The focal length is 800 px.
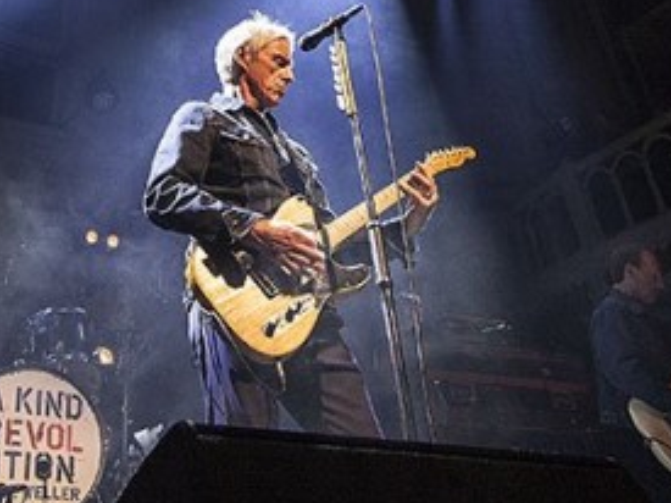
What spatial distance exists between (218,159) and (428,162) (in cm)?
100

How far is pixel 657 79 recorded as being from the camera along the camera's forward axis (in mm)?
11194

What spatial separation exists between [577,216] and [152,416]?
5.52 m

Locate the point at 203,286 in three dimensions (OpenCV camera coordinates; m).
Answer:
(-0.49, 0.12, 2.83)

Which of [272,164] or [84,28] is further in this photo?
[84,28]

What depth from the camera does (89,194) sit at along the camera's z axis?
331 inches

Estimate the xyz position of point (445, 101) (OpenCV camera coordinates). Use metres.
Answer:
(1.33, -2.10, 11.46)

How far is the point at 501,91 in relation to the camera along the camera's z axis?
11399mm

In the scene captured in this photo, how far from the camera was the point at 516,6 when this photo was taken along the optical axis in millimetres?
11215

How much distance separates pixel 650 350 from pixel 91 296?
168 inches

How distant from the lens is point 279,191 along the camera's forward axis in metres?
3.12

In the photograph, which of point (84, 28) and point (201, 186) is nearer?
point (201, 186)

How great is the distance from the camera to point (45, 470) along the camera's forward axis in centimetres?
397

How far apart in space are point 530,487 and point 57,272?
6720 mm

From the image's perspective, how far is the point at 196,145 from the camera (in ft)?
9.59

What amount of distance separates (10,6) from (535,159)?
6.71 meters

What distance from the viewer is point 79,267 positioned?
7347 mm

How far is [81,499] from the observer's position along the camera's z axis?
405 cm

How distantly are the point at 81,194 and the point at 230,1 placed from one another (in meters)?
3.55

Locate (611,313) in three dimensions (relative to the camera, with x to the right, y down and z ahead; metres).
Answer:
(1.82, 0.37, 6.56)
